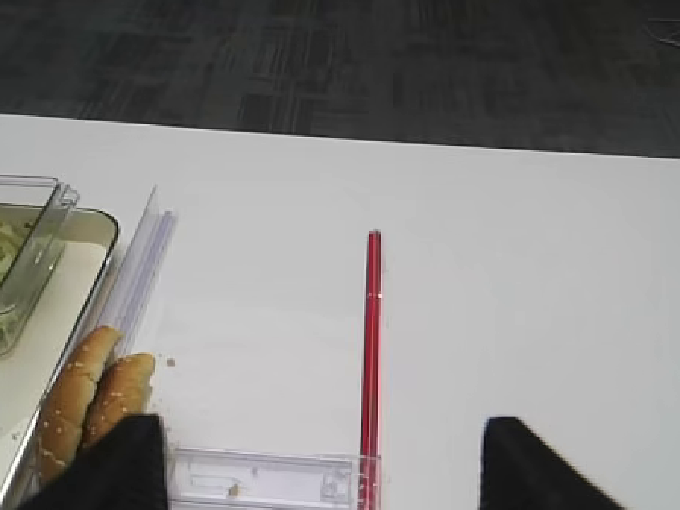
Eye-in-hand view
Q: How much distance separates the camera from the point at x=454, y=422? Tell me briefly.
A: Depth: 44 cm.
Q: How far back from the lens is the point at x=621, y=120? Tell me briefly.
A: Close to 180 cm.
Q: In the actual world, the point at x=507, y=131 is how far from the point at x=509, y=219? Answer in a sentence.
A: My estimate is 120 cm.
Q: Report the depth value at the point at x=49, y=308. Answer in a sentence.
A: The camera is 50 cm from the point at x=49, y=308.
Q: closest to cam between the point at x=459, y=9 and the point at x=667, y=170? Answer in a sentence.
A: The point at x=667, y=170 is closest.
